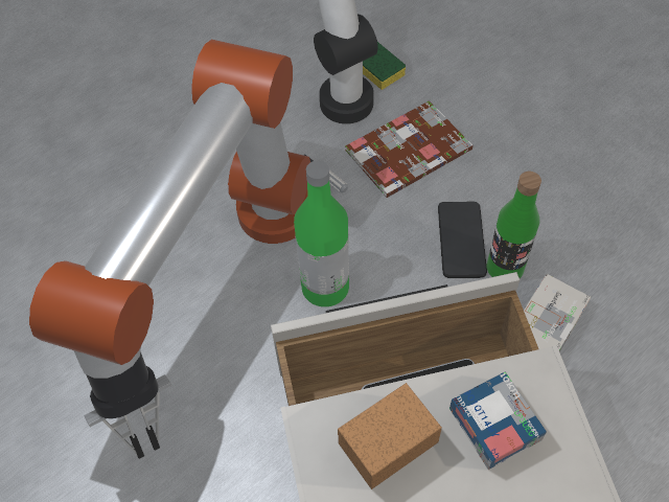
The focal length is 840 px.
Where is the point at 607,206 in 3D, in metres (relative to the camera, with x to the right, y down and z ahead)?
(0.456, -0.074, 1.406)

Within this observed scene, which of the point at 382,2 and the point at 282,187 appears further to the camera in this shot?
the point at 382,2

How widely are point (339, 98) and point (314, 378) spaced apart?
1.922 feet

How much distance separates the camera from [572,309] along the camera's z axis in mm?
1271

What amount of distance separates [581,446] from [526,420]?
0.07m

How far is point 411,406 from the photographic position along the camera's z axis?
88.4 centimetres

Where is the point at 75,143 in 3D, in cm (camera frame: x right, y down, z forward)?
(-46.3, -19.2, 150.6)

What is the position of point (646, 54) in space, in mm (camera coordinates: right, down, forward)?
(588, -370, 1588)

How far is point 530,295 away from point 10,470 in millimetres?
812

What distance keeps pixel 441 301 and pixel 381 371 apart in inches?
5.52

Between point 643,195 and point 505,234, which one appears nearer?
point 505,234

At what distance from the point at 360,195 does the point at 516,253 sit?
30.4 centimetres

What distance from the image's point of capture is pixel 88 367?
971 millimetres

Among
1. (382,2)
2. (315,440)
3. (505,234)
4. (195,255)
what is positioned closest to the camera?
(315,440)

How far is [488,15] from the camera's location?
5.431ft

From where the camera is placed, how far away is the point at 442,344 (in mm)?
1114

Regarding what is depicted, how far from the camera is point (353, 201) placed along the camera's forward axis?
1424 millimetres

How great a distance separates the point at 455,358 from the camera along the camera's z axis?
3.638 feet

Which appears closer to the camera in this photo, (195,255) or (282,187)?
(282,187)

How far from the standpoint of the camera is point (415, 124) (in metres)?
1.50

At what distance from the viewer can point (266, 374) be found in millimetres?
1259

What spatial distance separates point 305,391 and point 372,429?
0.23 metres

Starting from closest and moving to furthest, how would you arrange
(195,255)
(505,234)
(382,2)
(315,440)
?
(315,440) < (505,234) < (195,255) < (382,2)
